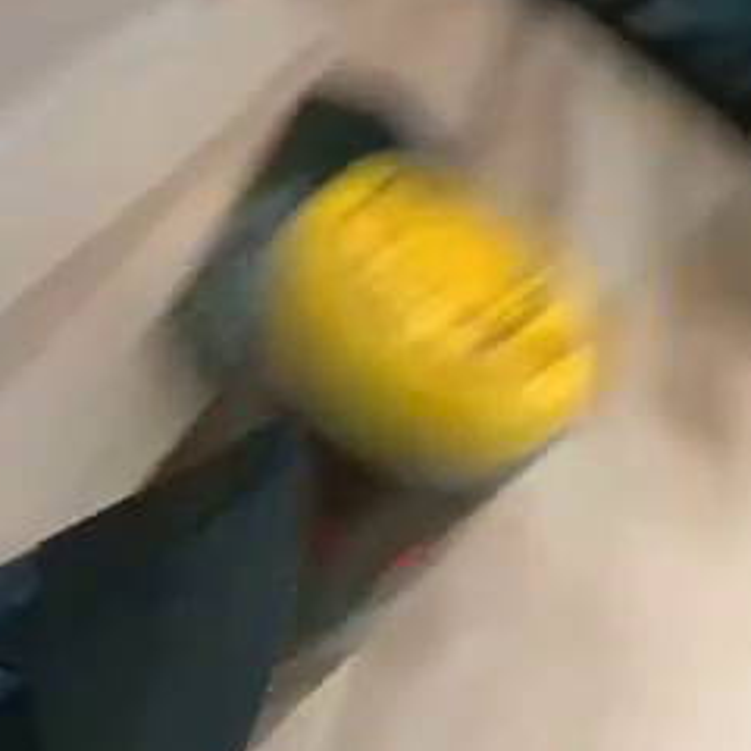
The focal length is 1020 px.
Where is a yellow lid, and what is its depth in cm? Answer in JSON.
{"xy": [430, 330], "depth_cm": 13.5}
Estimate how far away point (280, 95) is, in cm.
38.9
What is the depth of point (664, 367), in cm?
40.8
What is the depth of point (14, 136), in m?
0.284
